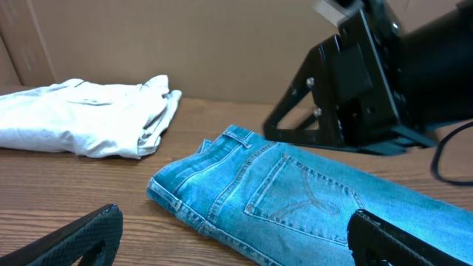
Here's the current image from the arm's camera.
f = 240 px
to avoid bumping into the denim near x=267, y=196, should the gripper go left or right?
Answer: Left.
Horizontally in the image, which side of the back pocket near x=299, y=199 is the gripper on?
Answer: Left.
